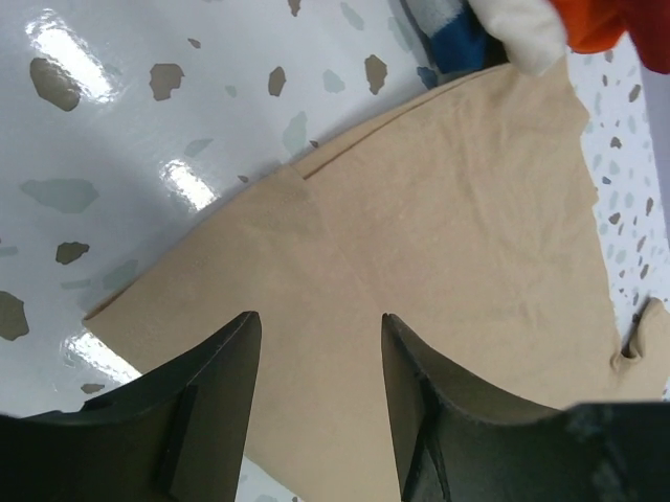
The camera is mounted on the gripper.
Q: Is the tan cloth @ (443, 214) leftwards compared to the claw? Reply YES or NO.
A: NO
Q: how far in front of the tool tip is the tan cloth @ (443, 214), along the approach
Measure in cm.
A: 11.9 cm
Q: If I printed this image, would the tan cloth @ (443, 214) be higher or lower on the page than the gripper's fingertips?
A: higher
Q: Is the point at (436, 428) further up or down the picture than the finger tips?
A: down
